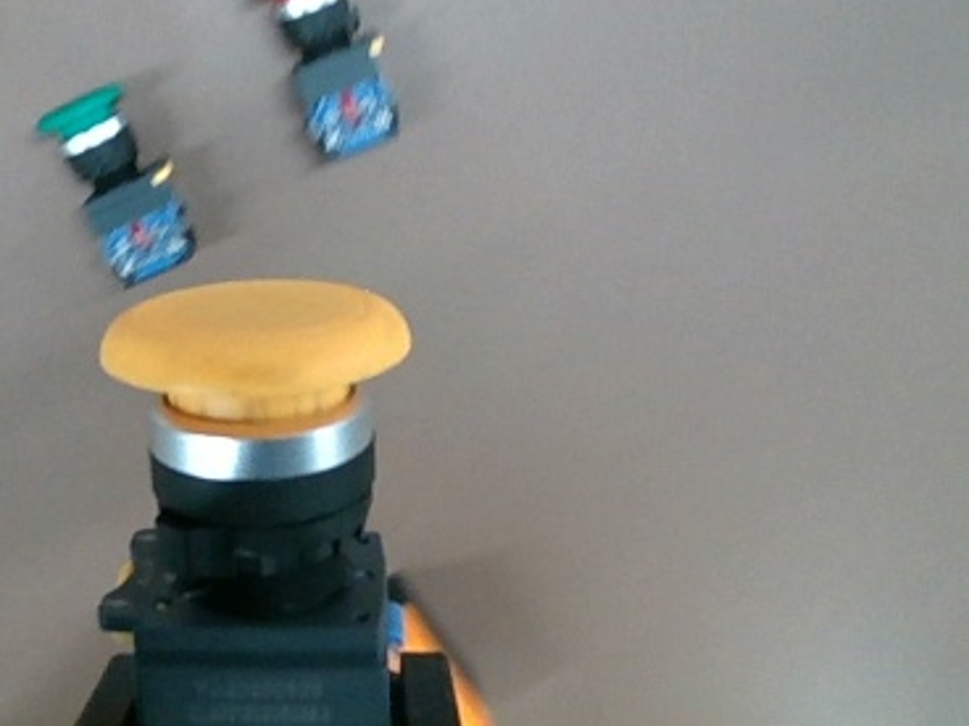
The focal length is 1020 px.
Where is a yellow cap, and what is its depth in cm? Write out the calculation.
Location: (259, 351)
Edge pixels: (101, 352), (406, 352)
Size in the image = 406 - 101 = 305 px
Real size ≈ 4.1 cm
Depth = focal length * real size / size in the image = 1020 * 4.1 / 305 = 13.7 cm
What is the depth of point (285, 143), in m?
0.442
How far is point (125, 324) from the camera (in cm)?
14.2
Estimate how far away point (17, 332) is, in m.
0.464
